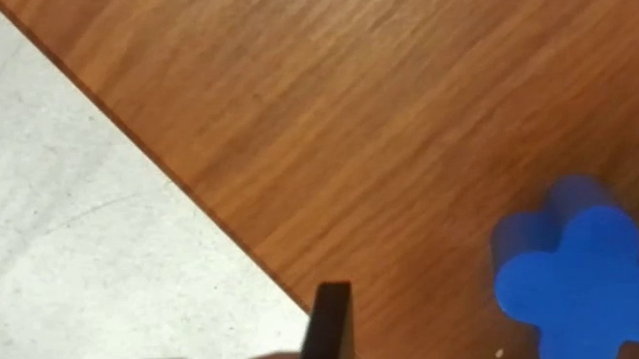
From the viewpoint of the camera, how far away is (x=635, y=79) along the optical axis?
178mm

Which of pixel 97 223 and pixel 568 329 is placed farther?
pixel 97 223

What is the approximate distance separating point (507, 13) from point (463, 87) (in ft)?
0.073

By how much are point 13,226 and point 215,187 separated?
37.68 inches

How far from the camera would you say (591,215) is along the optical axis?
0.148 meters

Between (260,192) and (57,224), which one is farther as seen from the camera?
(57,224)

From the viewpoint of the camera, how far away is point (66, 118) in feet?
3.368

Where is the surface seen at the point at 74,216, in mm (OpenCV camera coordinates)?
(-339, 54, 1053)

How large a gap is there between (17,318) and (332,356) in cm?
109.0

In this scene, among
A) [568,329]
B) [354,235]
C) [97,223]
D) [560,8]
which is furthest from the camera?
[97,223]

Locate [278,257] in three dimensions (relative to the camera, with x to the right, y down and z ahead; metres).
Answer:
(-0.012, 0.023, 0.211)

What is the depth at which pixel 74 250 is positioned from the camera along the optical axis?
1.063 m

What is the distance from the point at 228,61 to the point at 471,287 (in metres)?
0.093

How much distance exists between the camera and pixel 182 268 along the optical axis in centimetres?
103.1

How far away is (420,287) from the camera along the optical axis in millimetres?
203

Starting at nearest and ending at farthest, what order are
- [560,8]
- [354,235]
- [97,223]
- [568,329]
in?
[568,329], [560,8], [354,235], [97,223]

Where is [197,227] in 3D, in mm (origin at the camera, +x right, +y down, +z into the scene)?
(-165, 68, 1014)

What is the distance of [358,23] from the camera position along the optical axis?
0.192 meters

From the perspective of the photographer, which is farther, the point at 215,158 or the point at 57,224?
the point at 57,224

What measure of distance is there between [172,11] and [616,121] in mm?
123

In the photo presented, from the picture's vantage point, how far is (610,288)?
0.491ft

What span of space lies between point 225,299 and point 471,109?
34.42 inches

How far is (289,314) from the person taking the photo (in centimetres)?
100.8
